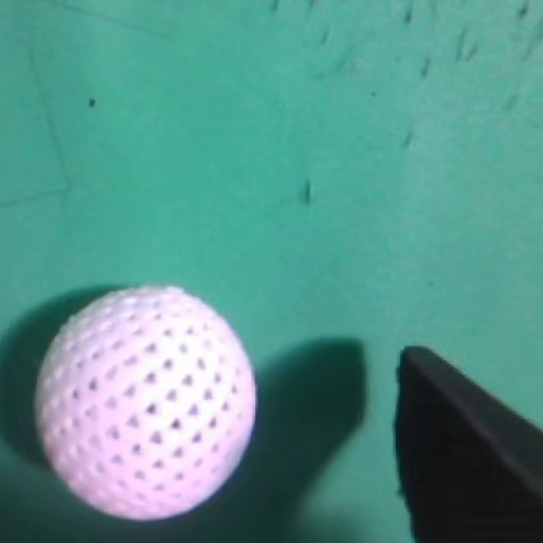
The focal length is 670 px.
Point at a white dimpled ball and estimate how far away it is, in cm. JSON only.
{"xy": [146, 403], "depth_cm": 11.5}
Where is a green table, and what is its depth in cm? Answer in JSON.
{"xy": [160, 70], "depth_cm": 13.5}
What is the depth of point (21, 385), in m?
0.104
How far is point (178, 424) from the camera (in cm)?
11.6
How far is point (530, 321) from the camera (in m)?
0.135
